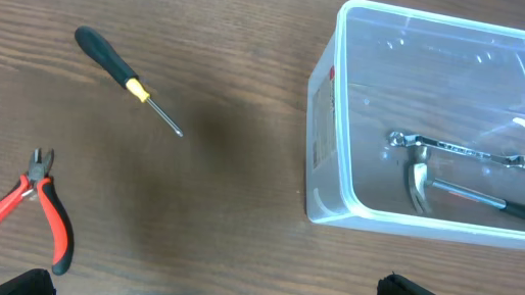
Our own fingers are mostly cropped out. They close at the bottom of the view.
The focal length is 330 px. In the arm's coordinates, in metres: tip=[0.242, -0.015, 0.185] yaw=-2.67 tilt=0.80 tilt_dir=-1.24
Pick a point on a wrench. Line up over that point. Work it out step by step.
Wrench: pixel (460, 150)
Where the gripper would land: (181, 289)
Error right in the image: about 0.296 m
Error up in the image: about 0.143 m
Image right, in the arm's axes = (cos(yaw), sin(yaw)) = (cos(-2.67), sin(-2.67)) = (-0.891, -0.454)
Image up, in the arm's axes = (-sin(yaw), cos(yaw)) = (0.454, -0.891)
Move = error right * image right + error up * image up = 0.296 * (-0.891, -0.454) + 0.143 * (0.454, -0.891) = (-0.199, -0.262) m
New position = tip + move = (0.242, -0.015) + (-0.199, -0.262) = (0.043, -0.277) m
Distance to move = sqrt((-0.199)^2 + (-0.262)^2) = 0.329 m
Lined up to begin with (within 0.02 m)? 0.329 >= 0.02, so no
